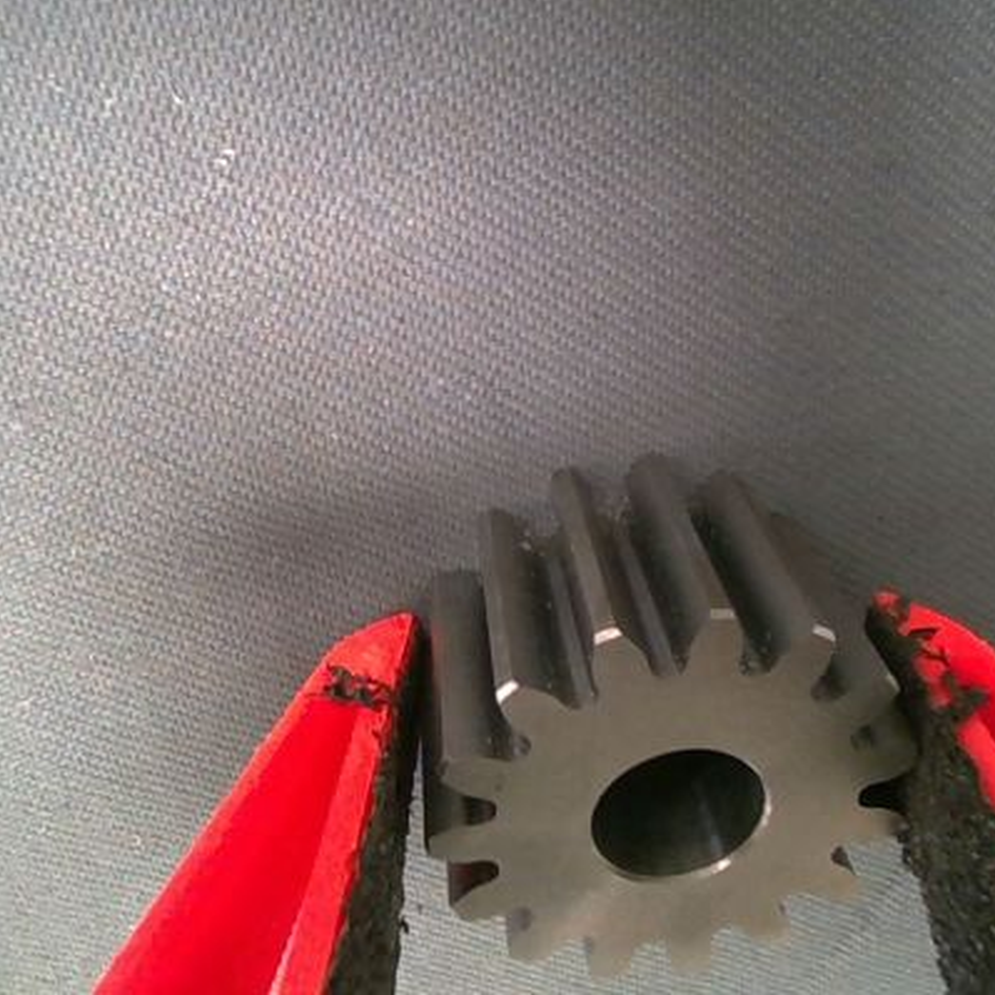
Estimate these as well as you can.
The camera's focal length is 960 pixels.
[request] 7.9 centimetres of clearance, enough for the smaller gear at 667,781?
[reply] Yes.
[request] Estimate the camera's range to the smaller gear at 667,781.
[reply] 3.5 inches.
